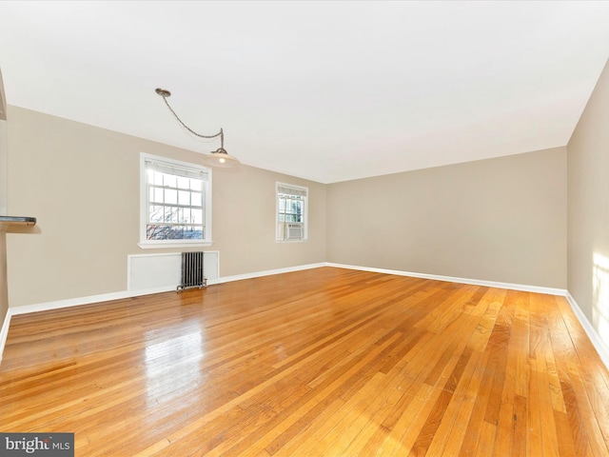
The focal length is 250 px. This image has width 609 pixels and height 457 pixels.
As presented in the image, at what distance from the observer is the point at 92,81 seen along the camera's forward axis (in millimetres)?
2580

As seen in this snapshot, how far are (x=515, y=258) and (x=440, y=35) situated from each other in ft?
15.4

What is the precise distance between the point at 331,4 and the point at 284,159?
3751mm

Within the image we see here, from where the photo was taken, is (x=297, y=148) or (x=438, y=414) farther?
(x=297, y=148)

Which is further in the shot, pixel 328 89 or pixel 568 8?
pixel 328 89

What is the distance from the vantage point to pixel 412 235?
6141mm

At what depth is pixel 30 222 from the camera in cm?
184

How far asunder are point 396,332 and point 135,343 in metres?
2.71

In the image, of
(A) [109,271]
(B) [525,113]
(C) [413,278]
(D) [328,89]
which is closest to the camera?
(D) [328,89]

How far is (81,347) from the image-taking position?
2340 millimetres

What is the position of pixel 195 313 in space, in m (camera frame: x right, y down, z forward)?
(-1.48, 1.15, 3.32)

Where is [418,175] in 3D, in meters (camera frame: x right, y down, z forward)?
(2.81, -1.31, 6.06)

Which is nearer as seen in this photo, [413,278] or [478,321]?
[478,321]

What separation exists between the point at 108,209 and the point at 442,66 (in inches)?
190

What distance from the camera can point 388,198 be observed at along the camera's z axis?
21.6 feet

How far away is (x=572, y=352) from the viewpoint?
2.29 metres

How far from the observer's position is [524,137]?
399cm

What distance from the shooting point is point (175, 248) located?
4664 mm

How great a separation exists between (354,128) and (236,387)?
138 inches

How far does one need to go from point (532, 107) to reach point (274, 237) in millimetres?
5290

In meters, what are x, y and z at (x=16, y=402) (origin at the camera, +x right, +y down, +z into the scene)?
(-1.85, 1.12, 1.58)

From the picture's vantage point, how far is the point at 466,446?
1.28 m

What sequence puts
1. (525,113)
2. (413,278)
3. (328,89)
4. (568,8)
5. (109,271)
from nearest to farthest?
(568,8), (328,89), (525,113), (109,271), (413,278)
